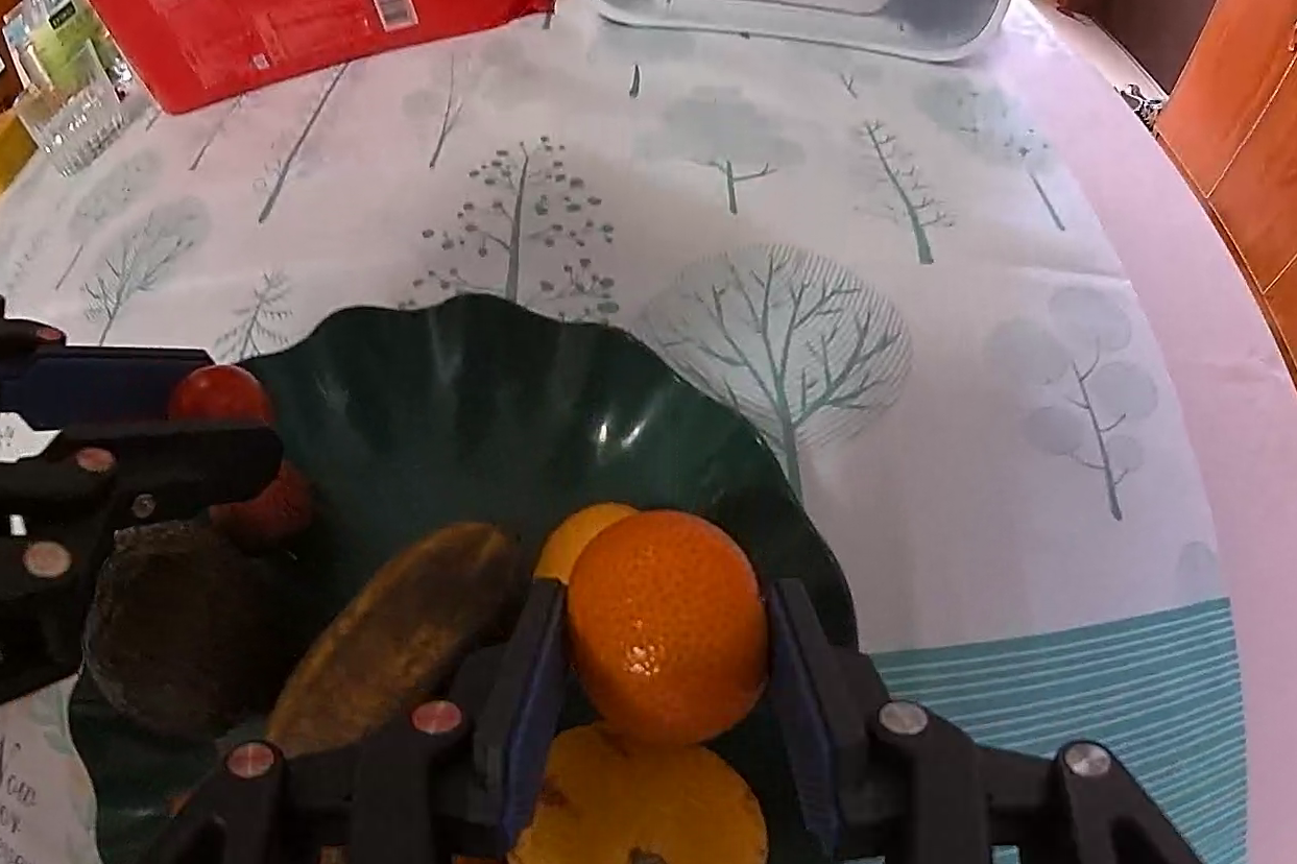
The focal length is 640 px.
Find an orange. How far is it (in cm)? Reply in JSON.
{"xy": [666, 631], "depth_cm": 10.3}
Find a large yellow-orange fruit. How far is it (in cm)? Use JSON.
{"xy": [645, 840], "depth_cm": 9.9}
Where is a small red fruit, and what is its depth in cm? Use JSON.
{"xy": [222, 391], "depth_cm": 11.7}
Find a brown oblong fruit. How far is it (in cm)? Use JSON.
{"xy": [405, 631], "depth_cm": 13.0}
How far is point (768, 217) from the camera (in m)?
0.240
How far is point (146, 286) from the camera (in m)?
0.235
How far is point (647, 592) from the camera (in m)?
0.106
